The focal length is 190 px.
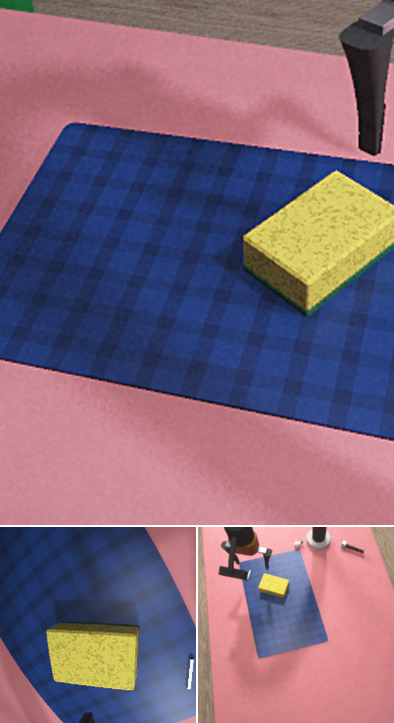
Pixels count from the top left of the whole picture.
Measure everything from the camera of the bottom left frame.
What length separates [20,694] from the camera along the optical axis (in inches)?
10.90

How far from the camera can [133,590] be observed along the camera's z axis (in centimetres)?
18.0

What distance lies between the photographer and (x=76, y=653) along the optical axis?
17.9 cm

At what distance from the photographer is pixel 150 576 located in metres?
0.172

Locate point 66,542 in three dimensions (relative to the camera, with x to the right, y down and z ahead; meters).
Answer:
(-0.039, -0.089, 0.190)

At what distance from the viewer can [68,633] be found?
175mm

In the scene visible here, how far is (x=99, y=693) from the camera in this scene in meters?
0.224

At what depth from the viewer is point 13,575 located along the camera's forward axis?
0.721ft

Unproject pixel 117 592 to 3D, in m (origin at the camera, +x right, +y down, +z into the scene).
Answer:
(0.019, -0.033, 0.186)

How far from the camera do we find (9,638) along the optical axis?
0.810 ft
